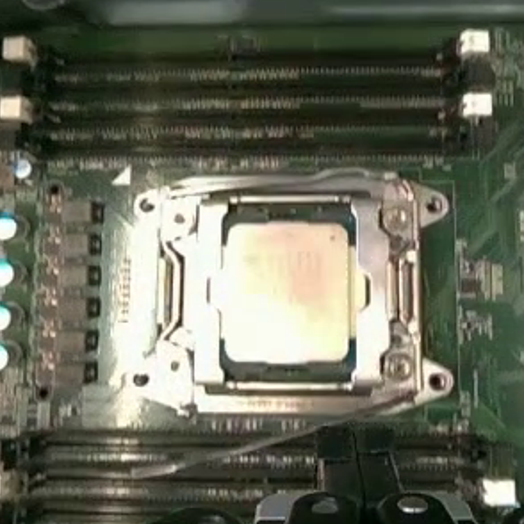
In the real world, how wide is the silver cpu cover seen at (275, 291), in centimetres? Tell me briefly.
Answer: To grasp the silver cpu cover seen at (275, 291), the gripper must open about 9.3 centimetres.
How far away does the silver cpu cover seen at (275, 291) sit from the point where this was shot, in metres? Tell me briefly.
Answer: Looking through the camera, the silver cpu cover seen at (275, 291) is about 0.221 metres away.
